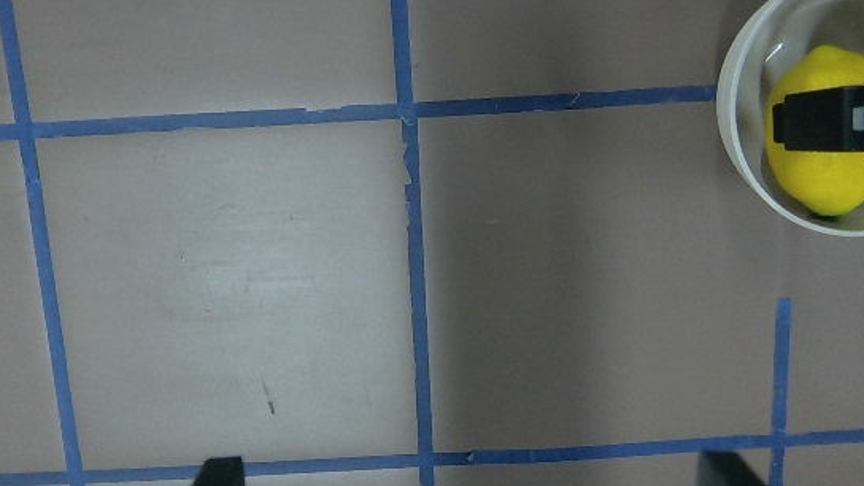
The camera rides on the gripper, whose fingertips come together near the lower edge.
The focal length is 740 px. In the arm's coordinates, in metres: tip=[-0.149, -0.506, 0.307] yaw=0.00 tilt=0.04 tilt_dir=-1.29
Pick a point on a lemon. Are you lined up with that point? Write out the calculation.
Lemon: at (829, 181)
Going straight down, the gripper lands at: (427, 220)
Gap right in the image ≈ 0.225 m
Gap up in the image ≈ 0.028 m
Image right, in the arm's axes = (cos(yaw), sin(yaw)) = (cos(0.00), sin(0.00)) = (1.000, 0.000)
Image up, in the arm's axes = (-sin(yaw), cos(yaw)) = (0.000, 1.000)
Move = gap right × image right + gap up × image up = 0.225 × (1.000, 0.000) + 0.028 × (0.000, 1.000) = (0.225, 0.028) m
New position = tip + move = (-0.149, -0.506) + (0.225, 0.028) = (0.076, -0.478) m
Length of the move = √(0.225² + 0.028²) = 0.227 m
Lined up (within 0.02 m)? 0.227 ≥ 0.02, so no
